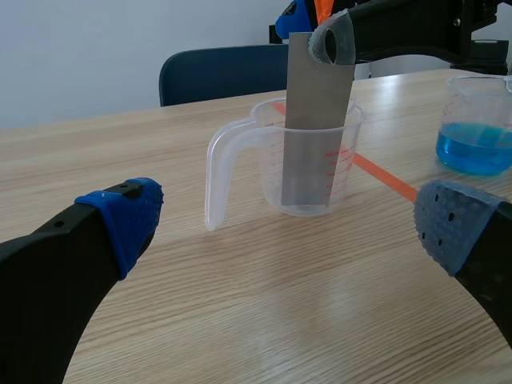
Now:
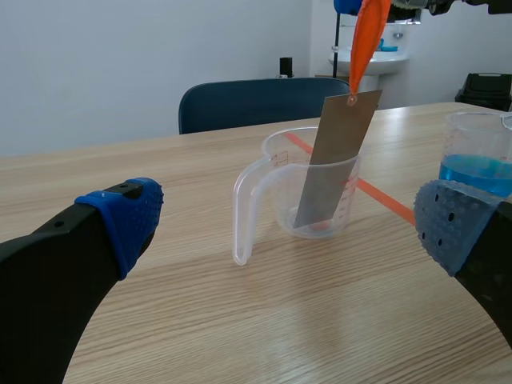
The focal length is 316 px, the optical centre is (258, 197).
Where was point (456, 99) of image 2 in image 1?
[451, 67]
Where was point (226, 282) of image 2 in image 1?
[204, 267]
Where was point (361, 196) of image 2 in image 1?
[353, 169]
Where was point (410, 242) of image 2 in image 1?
[405, 219]
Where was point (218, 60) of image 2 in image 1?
[203, 27]
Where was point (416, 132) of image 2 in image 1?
[411, 100]
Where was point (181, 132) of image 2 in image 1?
[162, 104]
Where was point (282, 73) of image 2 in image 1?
[271, 40]
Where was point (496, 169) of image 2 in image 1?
[497, 137]
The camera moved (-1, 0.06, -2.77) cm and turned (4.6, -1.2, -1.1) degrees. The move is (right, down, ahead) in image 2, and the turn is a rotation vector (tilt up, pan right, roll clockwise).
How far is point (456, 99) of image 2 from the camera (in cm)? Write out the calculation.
Match in image 1: (451, 67)
Lens distortion: small
Corrected for the turn = (451, 67) rotated by (-4.6, 1.2, 1.1) degrees = (457, 98)
Disparity in x = 457 − 456 = 1 px, too small to triangulate
Estimated depth ≈ 228.3 cm
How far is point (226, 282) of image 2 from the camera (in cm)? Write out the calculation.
Match in image 1: (204, 267)
Lens distortion: small
Corrected for the turn = (204, 267) rotated by (-4.6, 1.2, 1.1) degrees = (208, 293)
Disparity in x = 208 − 226 = -18 px
Pixels from centre = 208 − 258 = -50 px
Depth = (focal length × move right − pixels from centre × move ahead) ÷ disparity = (316 × (-1) − (-50) × (-2.77)) ÷ (-18) = (-316 − 138.5) ÷ (-18) = -454.5 ÷ (-18) = 25.2 cm
